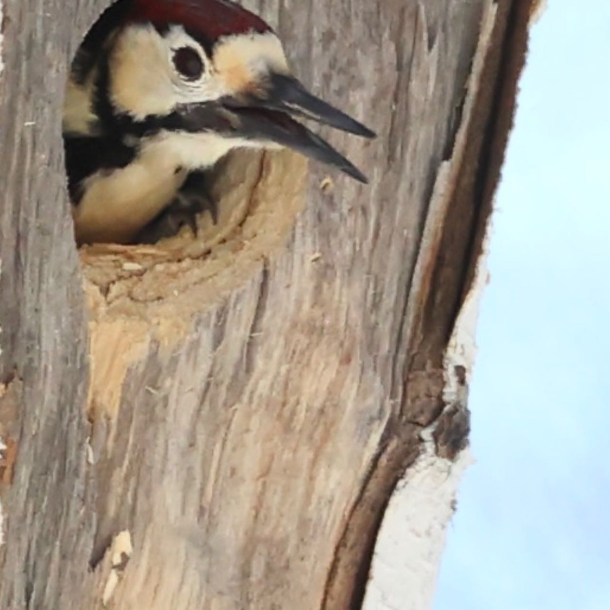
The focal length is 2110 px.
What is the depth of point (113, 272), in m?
0.36
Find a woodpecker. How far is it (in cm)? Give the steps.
Pixel: (176, 110)
Endpoints: (67, 172), (283, 51)
Size in the image = sqrt((283 - 67)^2 + (172 - 51)^2) = 248 px
Physical size: about 4.6 cm
Distance = focal length * physical size / size in the image = 2110 * 4.6 / 248 = 39.1 cm
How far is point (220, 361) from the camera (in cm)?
35.5
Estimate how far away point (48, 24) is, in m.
0.31
